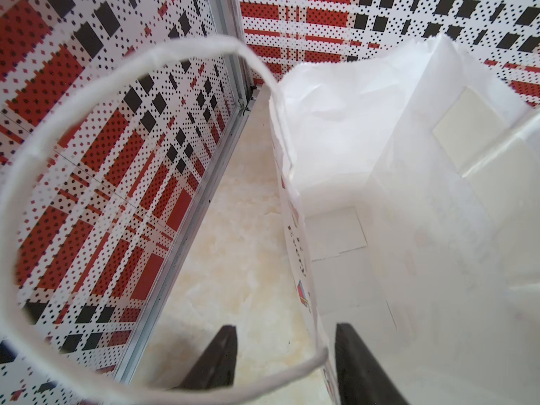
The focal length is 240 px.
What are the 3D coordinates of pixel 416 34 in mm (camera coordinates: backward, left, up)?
(-362, -234, 250)

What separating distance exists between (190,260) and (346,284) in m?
0.24

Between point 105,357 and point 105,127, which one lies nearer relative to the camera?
point 105,127

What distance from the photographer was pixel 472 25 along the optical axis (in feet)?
1.08

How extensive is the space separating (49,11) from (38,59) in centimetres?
3.6

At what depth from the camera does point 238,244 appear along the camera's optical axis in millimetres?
385

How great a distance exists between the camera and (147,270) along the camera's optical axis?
15.60 inches

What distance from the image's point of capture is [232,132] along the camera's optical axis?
0.52 metres

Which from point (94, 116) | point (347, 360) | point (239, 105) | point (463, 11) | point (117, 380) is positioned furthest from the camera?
point (239, 105)

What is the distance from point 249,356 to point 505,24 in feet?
1.85

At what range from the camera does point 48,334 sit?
262 millimetres

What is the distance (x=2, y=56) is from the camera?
180 mm

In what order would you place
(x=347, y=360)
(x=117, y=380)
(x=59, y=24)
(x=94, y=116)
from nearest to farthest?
(x=347, y=360) < (x=59, y=24) < (x=94, y=116) < (x=117, y=380)

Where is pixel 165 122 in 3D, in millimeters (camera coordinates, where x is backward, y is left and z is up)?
(-354, 150, 109)

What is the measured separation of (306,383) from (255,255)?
0.17 metres

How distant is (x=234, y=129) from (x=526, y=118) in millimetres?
465

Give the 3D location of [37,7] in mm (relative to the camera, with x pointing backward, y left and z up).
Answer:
(-191, 176, 138)

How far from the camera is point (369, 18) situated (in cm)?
36.3

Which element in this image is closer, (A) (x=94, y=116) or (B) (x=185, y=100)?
(A) (x=94, y=116)

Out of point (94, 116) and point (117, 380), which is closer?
point (94, 116)

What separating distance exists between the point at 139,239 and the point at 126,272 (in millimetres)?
45

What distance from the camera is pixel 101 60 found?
9.69 inches

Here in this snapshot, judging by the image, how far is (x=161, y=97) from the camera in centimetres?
33.5
